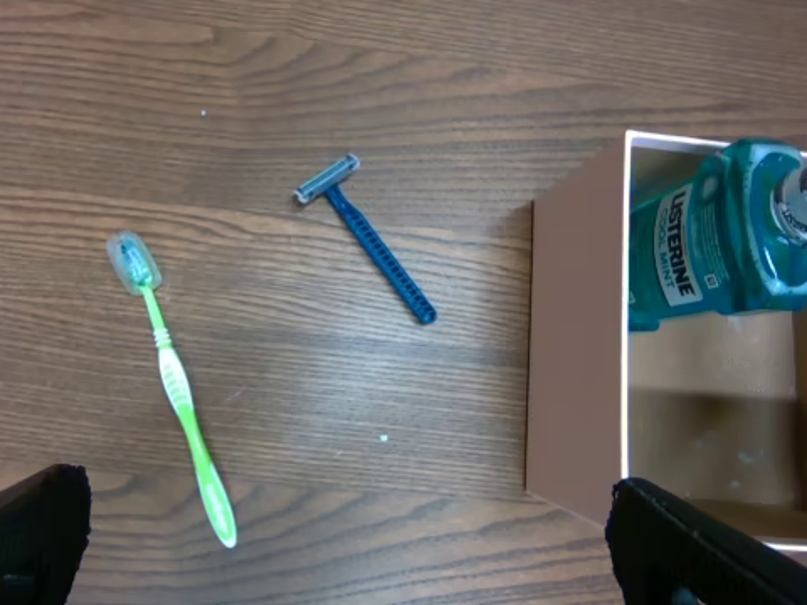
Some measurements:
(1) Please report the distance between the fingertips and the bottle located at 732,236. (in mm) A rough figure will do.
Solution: 216 millimeters
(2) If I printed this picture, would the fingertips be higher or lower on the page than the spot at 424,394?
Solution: lower
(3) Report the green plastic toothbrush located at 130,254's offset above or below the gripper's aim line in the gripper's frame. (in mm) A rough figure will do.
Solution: 37 millimeters down
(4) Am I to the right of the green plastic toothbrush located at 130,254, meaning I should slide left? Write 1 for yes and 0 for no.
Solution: 1
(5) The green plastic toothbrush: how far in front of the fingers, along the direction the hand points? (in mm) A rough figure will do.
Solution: 215 millimeters
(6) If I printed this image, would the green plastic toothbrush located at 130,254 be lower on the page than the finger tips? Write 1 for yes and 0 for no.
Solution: 0
